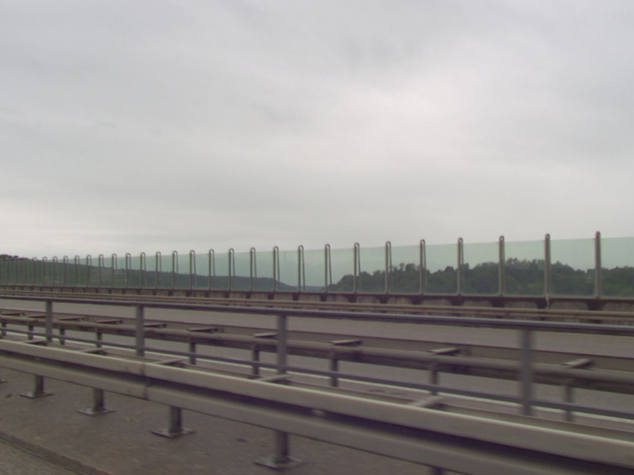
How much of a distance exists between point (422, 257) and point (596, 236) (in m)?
7.97

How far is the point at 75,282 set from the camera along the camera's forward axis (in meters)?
52.4

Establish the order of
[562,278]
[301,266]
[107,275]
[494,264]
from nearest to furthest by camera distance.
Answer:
[562,278], [494,264], [301,266], [107,275]

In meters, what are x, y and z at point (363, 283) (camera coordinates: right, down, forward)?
(2.36, 2.22, 31.35)

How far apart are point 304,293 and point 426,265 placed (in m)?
7.91

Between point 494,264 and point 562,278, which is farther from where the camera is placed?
point 494,264

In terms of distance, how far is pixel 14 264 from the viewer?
60.6 meters

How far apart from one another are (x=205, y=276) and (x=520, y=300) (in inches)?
841

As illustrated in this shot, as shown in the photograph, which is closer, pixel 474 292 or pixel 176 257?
pixel 474 292

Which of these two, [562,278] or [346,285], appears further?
[346,285]

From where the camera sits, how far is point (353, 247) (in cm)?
3200

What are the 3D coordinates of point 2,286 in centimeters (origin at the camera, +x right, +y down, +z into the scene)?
(-3092, 473, 6292)

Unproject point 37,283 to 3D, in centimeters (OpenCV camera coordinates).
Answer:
(-2545, 411, 5830)

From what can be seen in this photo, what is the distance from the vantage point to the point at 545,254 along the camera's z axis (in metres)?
25.1

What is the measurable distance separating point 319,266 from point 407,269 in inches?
230

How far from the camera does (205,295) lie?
4026 centimetres

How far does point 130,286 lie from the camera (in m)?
46.3

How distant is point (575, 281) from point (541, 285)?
143cm

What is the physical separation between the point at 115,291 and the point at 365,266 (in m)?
24.2

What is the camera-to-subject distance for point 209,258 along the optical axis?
40.2 metres

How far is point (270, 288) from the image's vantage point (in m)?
36.4

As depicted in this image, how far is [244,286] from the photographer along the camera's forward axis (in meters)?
37.8

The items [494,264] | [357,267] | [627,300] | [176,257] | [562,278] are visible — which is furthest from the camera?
[176,257]
